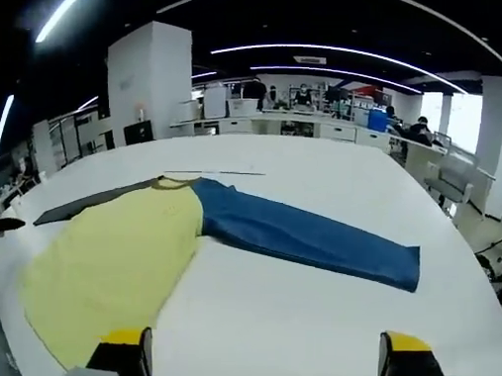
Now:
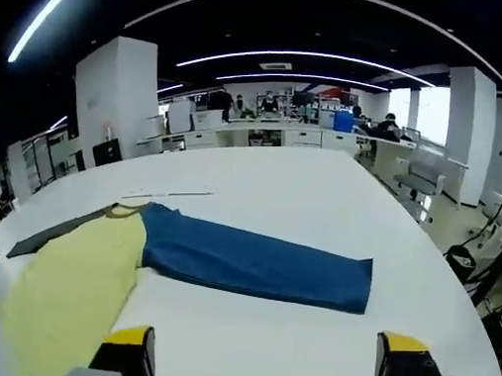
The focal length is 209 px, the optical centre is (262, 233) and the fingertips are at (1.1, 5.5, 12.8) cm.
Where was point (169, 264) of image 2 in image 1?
[233, 234]
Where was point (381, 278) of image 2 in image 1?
[426, 265]
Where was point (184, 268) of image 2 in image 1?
[249, 238]
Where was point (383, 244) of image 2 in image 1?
[425, 236]
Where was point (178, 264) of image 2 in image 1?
[242, 234]
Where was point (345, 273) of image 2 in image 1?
[396, 256]
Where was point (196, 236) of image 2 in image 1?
[256, 211]
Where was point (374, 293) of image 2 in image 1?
[422, 277]
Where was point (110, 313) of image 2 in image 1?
[168, 278]
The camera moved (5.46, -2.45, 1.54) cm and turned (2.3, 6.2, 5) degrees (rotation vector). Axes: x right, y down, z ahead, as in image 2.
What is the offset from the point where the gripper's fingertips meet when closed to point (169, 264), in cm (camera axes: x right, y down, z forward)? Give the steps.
In image 1: (233, 234)
Lens distortion: too large to triangulate
Depth by eye ~ 25.5 cm
Right of the camera ~ -12.3 cm
Down from the camera ~ 4.1 cm
From the fingertips = (right, down, depth) - fingertips = (-12.3, 4.1, 25.5) - (1.1, 5.5, 12.8) = (-13.4, -1.4, 12.7) cm
Between the fingers? no
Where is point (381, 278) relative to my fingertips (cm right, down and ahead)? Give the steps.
In image 1: (426, 265)
Lens distortion: too large to triangulate
Depth by eye ~ 23.6 cm
Right of the camera ~ 15.4 cm
Down from the camera ~ 5.8 cm
From the fingertips = (right, down, depth) - fingertips = (15.4, 5.8, 23.6) - (1.1, 5.5, 12.8) = (14.3, 0.3, 10.8) cm
Between the fingers? no
